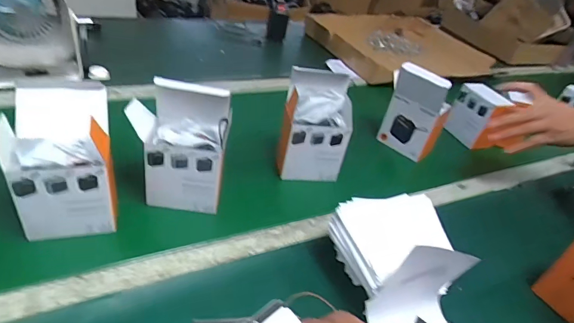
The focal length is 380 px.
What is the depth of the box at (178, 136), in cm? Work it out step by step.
Edge pixels: (177, 80), (178, 210)
Real size: about 17.8 cm
Apparent size = sqrt((178 - 177)^2 + (210 - 80)^2) = 130 px
Distance = focal length * real size / apparent size = 380 * 17.8 / 130 = 52.0 cm
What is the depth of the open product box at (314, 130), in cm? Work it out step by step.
Edge pixels: (327, 70), (308, 181)
Real size: about 18.3 cm
Apparent size = sqrt((327 - 308)^2 + (181 - 70)^2) = 113 px
Distance = focal length * real size / apparent size = 380 * 18.3 / 113 = 61.5 cm
